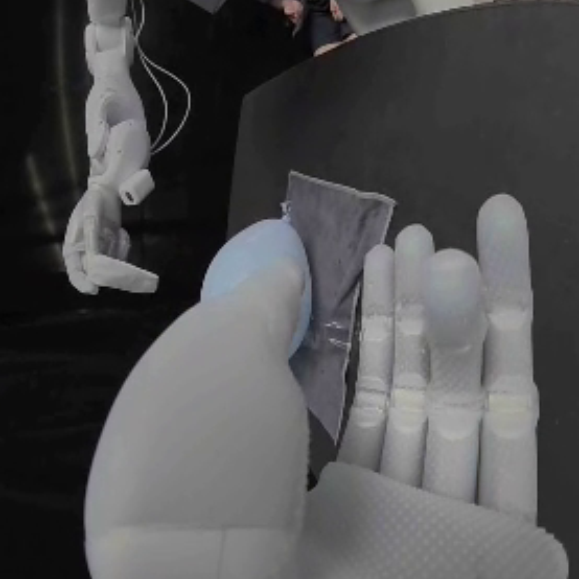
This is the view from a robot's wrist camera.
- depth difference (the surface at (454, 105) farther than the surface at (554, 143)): 8.7 centimeters.
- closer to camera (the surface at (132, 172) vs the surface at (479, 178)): The surface at (479, 178).
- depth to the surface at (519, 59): 17.3 centimeters.
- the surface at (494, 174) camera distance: 20.9 centimeters.
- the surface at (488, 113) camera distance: 21.0 centimeters.
